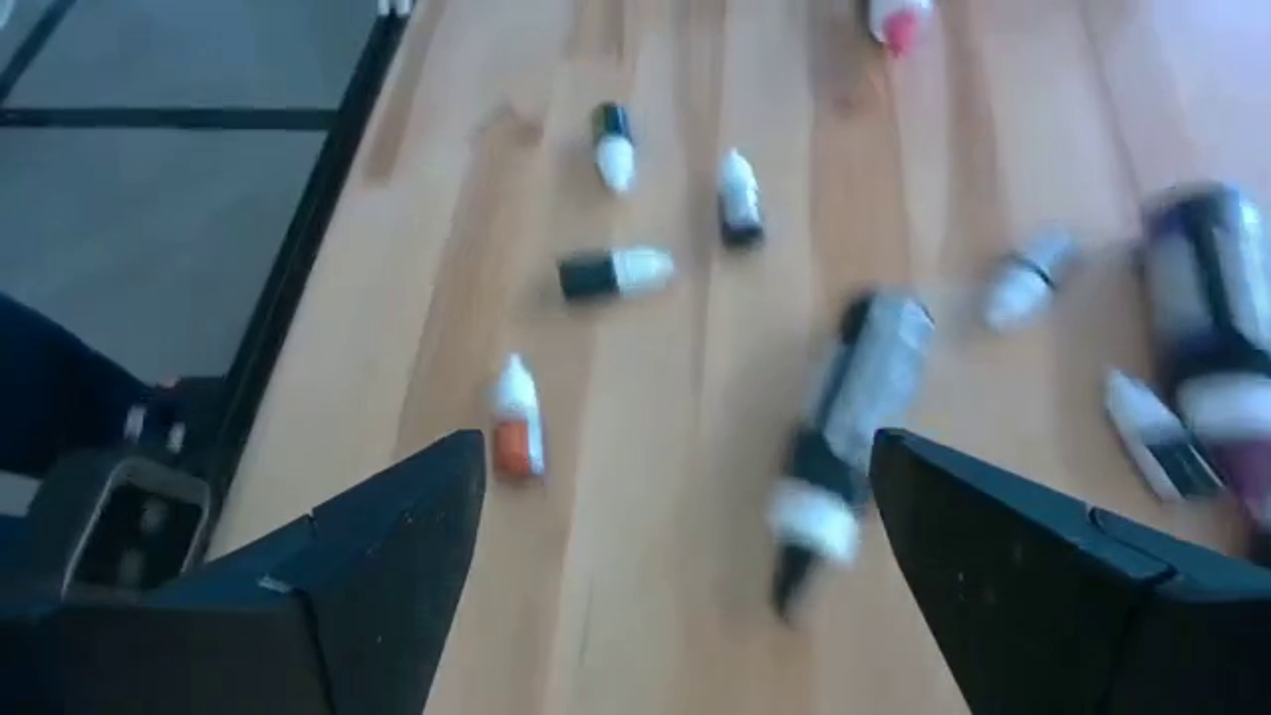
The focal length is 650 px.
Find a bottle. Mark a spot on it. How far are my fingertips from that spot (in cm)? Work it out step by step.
Where the fingertips would meet: at (695, 467), depth ≈ 10.9 cm
Bottle: at (519, 420), depth ≈ 25.0 cm
Forward = object depth - fingertip depth = 25.0 - 10.9 = 14.1 cm
Right of the fingertips ≈ -5.4 cm
Down from the fingertips ≈ 0.6 cm
Total distance = sqrt(forward^2 + right^2 + down^2) = sqrt(14.1^2 + (-5.4)^2 + 0.6^2) = 15.1 cm
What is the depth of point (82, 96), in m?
1.164
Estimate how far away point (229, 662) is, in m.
0.047
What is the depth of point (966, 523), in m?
0.085
